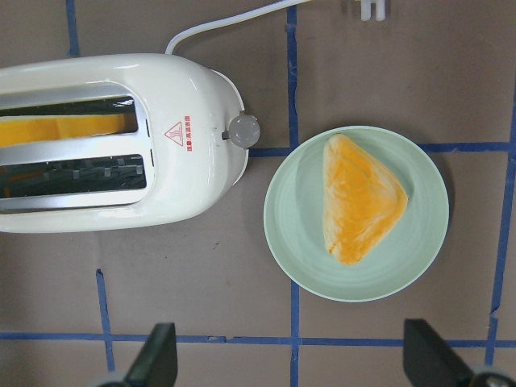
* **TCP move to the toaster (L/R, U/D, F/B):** left by 12 centimeters; up by 8 centimeters; forward by 12 centimeters
